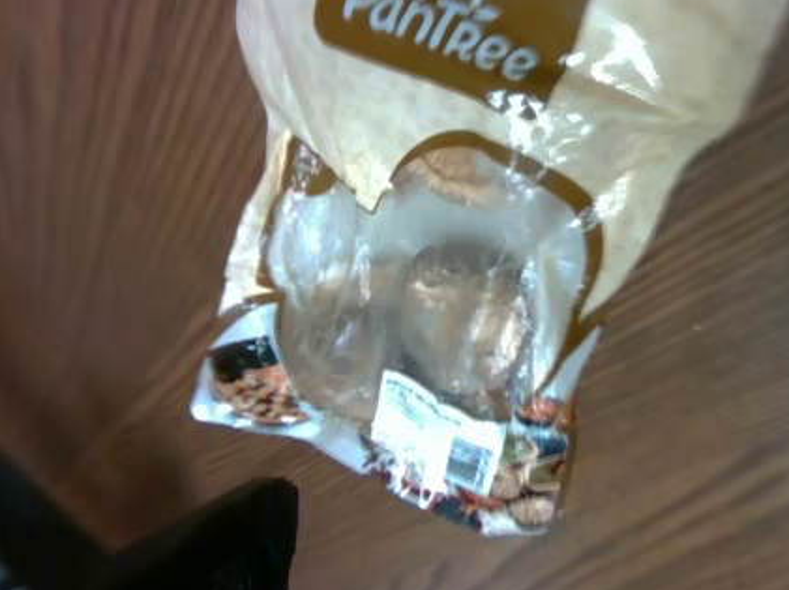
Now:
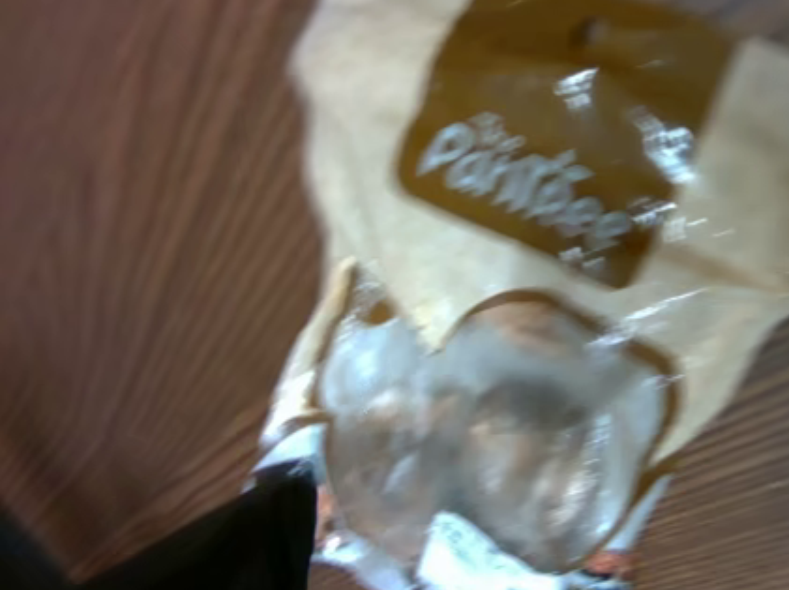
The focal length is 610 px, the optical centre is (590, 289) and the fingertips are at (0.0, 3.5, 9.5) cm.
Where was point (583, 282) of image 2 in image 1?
[501, 118]
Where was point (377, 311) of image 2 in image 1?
[316, 182]
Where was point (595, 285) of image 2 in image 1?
[512, 121]
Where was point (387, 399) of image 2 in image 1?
[332, 270]
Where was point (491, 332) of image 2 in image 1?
[420, 184]
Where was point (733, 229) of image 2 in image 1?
[636, 57]
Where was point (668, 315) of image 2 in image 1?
[582, 150]
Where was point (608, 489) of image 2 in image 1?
[540, 337]
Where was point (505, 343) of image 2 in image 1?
[433, 195]
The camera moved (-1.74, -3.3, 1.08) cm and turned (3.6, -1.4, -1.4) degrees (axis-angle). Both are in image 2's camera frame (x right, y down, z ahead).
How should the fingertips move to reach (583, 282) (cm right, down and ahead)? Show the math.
In image 1: (501, 118)
Lens distortion: small
Corrected for the turn = (501, 118) rotated by (-3.6, 1.4, 1.4) degrees = (521, 157)
Disparity in y = 157 - 282 = -125 px
Pixels from centre = 157 - 289 = -132 px
Depth = (focal length * move down - pixels from centre * move ahead) / disparity = (610 * (-3.3) - (-132) * 1.08) / (-125) = (-2013 - (-142.56)) / (-125) = -1870.44 / (-125) = 15.0 cm
Right of the camera = (x - centre x) * depth / focal length = (583 - 590) * 15.0 / 610 = -0.2 cm
Down from the camera = (y - centre y) * depth / focal length = (282 - 289) * 15.0 / 610 = -0.2 cm
Offset = (right, down, depth) - fingertips = (-0.2, -0.2, 15.0) - (0.0, 3.5, 9.5) = (-0.2, -3.7, 5.5) cm
Between the fingers? no
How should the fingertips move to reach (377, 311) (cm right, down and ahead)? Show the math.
In image 1: (316, 182)
Lens distortion: small
Corrected for the turn = (316, 182) rotated by (-3.6, 1.4, 1.4) degrees = (338, 216)
Disparity in y = 216 - 311 = -95 px
Pixels from centre = 216 - 289 = -73 px
Depth = (focal length * move down - pixels from centre * move ahead) / disparity = (610 * (-3.3) - (-73) * 1.08) / (-95) = (-2013 - (-78.84)) / (-95) = -1934.16 / (-95) = 20.4 cm
Right of the camera = (x - centre x) * depth / focal length = (377 - 590) * 20.4 / 610 = -7.1 cm
Down from the camera = (y - centre y) * depth / focal length = (311 - 289) * 20.4 / 610 = 0.7 cm
Offset = (right, down, depth) - fingertips = (-7.1, 0.7, 20.4) - (0.0, 3.5, 9.5) = (-7.1, -2.8, 10.9) cm
Between the fingers? no
